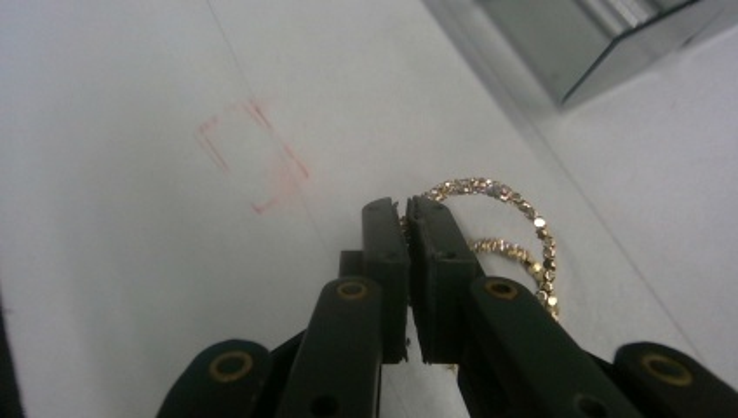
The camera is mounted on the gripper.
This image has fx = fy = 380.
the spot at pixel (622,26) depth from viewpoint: 103 mm
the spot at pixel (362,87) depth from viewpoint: 152 mm
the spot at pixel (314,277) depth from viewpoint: 131 mm
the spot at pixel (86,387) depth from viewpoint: 124 mm
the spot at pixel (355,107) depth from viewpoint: 150 mm
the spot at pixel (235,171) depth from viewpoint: 143 mm
